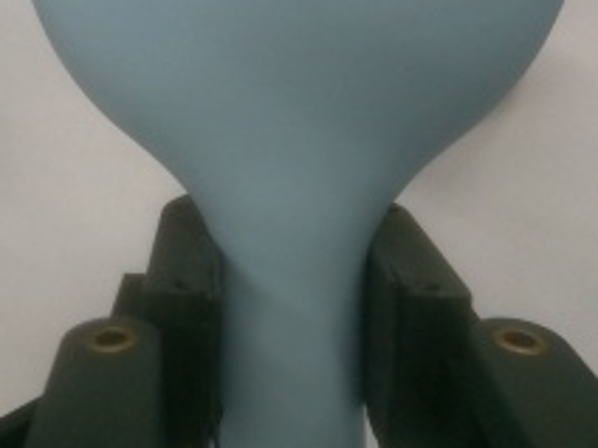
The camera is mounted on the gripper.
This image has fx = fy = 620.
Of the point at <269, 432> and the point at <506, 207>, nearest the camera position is the point at <269, 432>.
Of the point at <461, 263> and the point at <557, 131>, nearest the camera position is the point at <461, 263>.
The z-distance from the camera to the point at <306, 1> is 69mm.
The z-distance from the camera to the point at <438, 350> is 76mm.
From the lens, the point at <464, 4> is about 73mm away.
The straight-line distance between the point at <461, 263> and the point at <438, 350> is 168mm.
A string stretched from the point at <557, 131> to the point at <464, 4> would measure 222mm.
